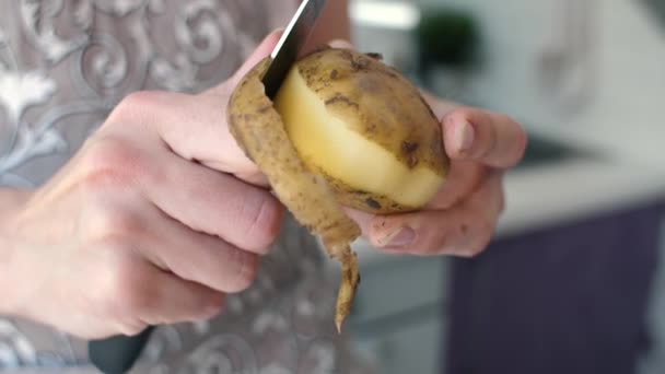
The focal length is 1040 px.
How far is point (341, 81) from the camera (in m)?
0.39
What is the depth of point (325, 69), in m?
0.39
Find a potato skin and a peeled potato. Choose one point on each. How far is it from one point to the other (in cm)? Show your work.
Potato skin: at (293, 179), depth: about 36.9 cm
Peeled potato: at (340, 147), depth: about 38.5 cm
Difference in the image plane: about 2.1 cm
Depth difference = 38.5 - 36.9 = 1.6 cm
Distance = sqrt(difference in the image plane^2 + depth difference^2) = sqrt(2.1^2 + 1.6^2) = 2.6 cm
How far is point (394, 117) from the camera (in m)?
0.39
